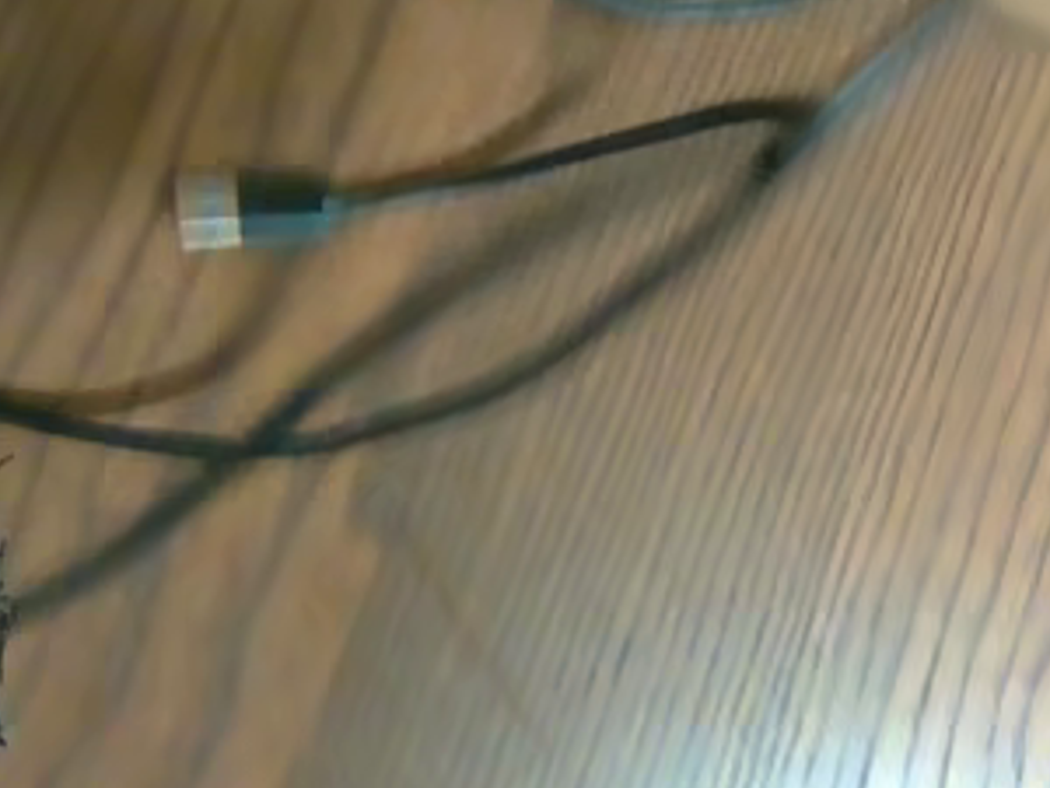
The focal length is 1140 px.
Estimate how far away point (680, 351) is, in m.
0.265
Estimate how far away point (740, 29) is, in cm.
28.4
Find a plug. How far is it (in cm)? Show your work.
Location: (260, 204)
Opposite edges: (176, 214), (343, 201)
Size in pixels = sqrt((343 - 176)**2 + (214 - 201)**2) = 168 px
Actual size ~ 3.7 cm
Depth = focal length * actual size / size in pixels = 1140 * 3.7 / 168 = 25.1 cm
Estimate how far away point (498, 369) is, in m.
0.258
